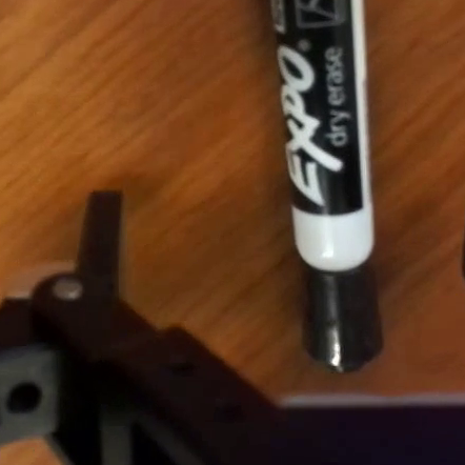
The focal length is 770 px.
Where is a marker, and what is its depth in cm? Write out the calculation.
Pixel: (322, 74)
Endpoints: (279, 91), (367, 87)
Size in pixels = √((367 − 279)² + (91 − 87)²) = 88 px
Physical size ≈ 1.6 cm
Depth = focal length × physical size / size in pixels = 770 × 1.6 / 88 = 14.0 cm
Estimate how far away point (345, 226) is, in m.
0.154
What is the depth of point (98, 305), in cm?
11.6
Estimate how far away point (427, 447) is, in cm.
9.0
